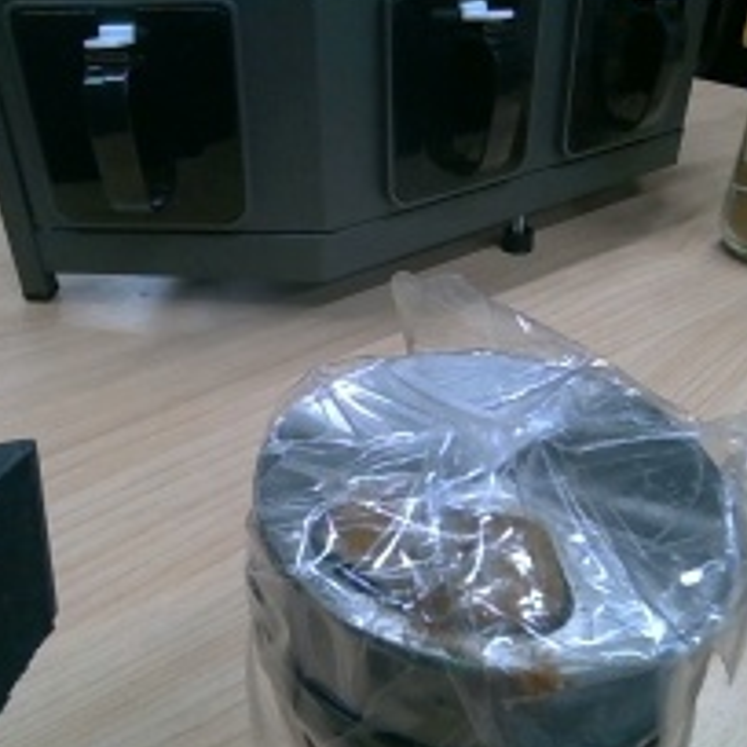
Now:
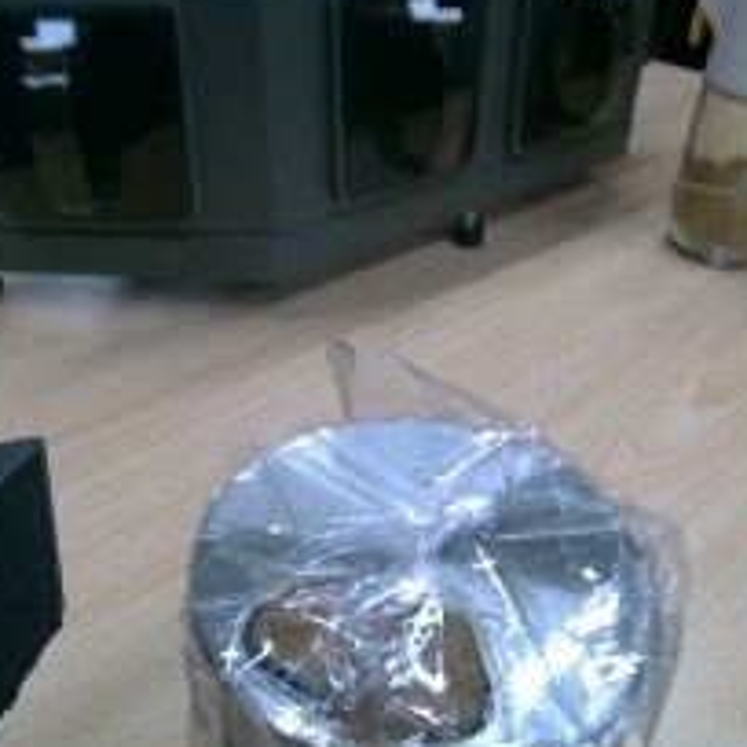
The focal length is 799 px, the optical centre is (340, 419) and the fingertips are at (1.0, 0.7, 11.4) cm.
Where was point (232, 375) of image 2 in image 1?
[283, 370]
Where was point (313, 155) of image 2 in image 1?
[364, 153]
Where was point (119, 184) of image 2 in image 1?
[173, 185]
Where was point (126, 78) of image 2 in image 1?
[183, 77]
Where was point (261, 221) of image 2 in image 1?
[312, 219]
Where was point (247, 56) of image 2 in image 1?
[299, 52]
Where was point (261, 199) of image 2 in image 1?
[312, 197]
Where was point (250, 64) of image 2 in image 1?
[303, 59]
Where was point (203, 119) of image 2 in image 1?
[256, 118]
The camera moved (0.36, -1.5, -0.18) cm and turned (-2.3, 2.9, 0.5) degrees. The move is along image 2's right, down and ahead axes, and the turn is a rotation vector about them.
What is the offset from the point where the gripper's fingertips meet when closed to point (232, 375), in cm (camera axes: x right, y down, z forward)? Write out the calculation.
Same point in image 1: (283, 370)
Lens distortion: small
Corrected for the turn = (283, 370) rotated by (2.3, -2.9, -0.5) degrees = (241, 338)
Shift in y = 338 − 375 = -37 px
Pixels from centre = 338 − 419 = -81 px
Depth = (focal length × move down − pixels from centre × move ahead) ÷ shift = (799 × (-1.5) − (-81) × (-0.18)) ÷ (-37) = (-1198.5 − 14.58) ÷ (-37) = -1213.08 ÷ (-37) = 32.8 cm
Right of the camera = (x − centre x) × depth ÷ focal length = (232 − 340) × 32.8 ÷ 799 = -4.4 cm
Down from the camera = (y − centre y) × depth ÷ focal length = (375 − 419) × 32.8 ÷ 799 = -1.8 cm
Offset = (right, down, depth) − fingertips = (-4.4, -1.8, 32.8) − (1.0, 0.7, 11.4) = (-5.4, -2.5, 21.4) cm
Between the fingers? no
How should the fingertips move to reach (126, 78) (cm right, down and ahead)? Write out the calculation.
Same point in image 1: (183, 77)
Lens distortion: small
Corrected for the turn = (183, 77) rotated by (2.3, -2.9, -0.5) degrees = (134, 36)
Shift in y = 36 − 78 = -42 px
Pixels from centre = 36 − 419 = -383 px
Depth = (focal length × move down − pixels from centre × move ahead) ÷ shift = (799 × (-1.5) − (-383) × (-0.18)) ÷ (-42) = (-1198.5 − 68.94) ÷ (-42) = -1267.44 ÷ (-42) = 30.2 cm
Right of the camera ≈ -8.2 cm
Down from the camera ≈ -13.0 cm
Offset = (right, down, depth) − fingertips = (-8.2, -13.0, 30.2) − (1.0, 0.7, 11.4) = (-9.2, -13.7, 18.8) cm
Between the fingers? no
